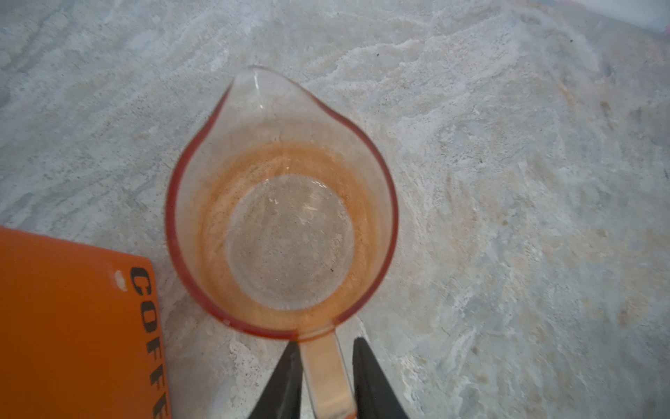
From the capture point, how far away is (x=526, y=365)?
16.7 centimetres

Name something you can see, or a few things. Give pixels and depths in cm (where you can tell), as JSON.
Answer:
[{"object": "flat orange packet", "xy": [72, 326], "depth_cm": 7.7}, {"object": "orange-tinted glass pitcher", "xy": [282, 218]}]

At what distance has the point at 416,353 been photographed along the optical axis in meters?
0.158

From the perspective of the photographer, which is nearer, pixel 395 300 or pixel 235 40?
pixel 395 300

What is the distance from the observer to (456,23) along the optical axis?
22.4cm

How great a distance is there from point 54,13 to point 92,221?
0.494 ft

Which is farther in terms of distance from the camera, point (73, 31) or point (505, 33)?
point (505, 33)

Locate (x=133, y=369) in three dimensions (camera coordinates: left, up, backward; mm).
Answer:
(84, -62, -100)

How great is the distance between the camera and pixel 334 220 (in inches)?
6.60

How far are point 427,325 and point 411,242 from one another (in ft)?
0.178

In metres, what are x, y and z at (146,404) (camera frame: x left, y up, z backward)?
(0.081, -0.079, -0.104)

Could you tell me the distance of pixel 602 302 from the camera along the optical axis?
0.612 feet

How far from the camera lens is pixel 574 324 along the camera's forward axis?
0.179 metres

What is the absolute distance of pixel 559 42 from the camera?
0.239 meters

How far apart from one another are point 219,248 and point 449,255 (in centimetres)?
16.2

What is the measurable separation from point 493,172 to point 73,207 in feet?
0.992

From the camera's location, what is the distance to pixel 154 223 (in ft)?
0.494

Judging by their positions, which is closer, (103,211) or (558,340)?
(103,211)
